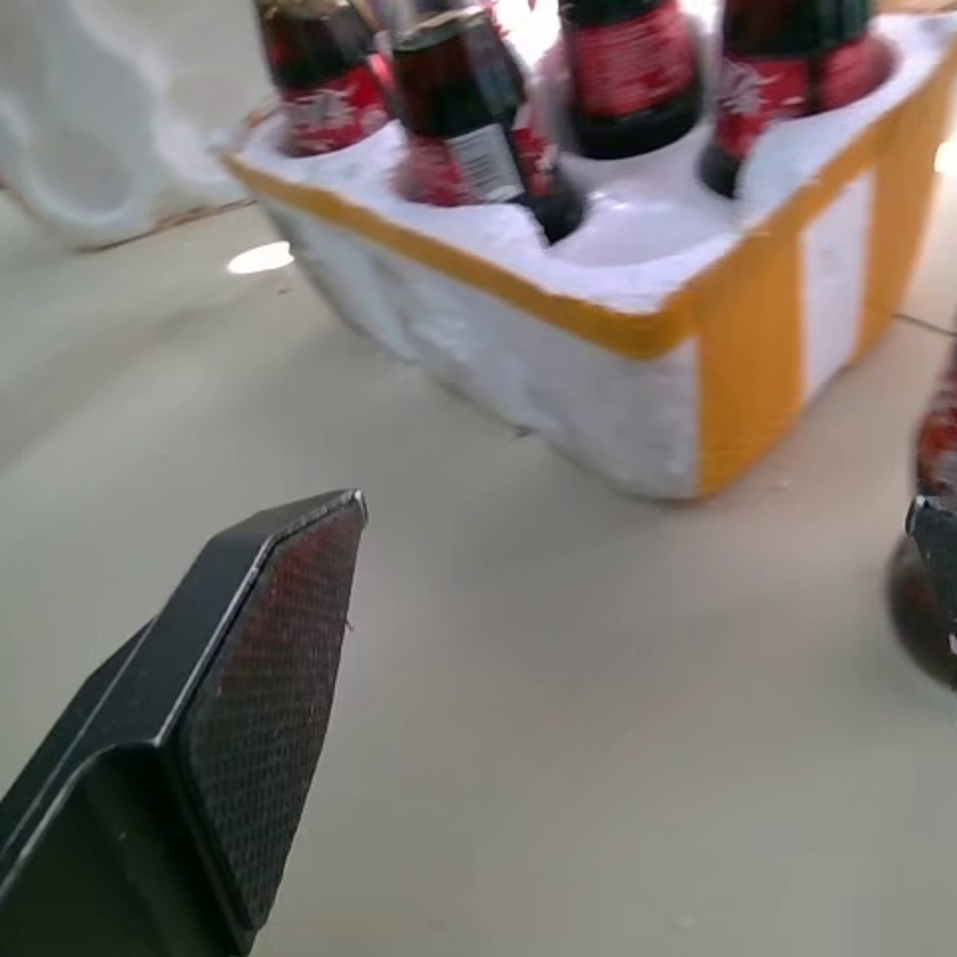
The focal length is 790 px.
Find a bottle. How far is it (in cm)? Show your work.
Position in the image: (481, 148)
Edges: (407, 156), (527, 98)
Span in the image = sqrt((527 - 407)^2 + (156 - 98)^2) = 133 px
Actual span: about 4.5 cm
Distance = focal length * actual span / span in the image = 790 * 4.5 / 133 = 26.7 cm
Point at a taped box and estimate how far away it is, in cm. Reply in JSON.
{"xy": [662, 343], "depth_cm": 20.6}
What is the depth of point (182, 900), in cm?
6.2
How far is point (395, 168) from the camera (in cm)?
29.5
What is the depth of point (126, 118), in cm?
47.7
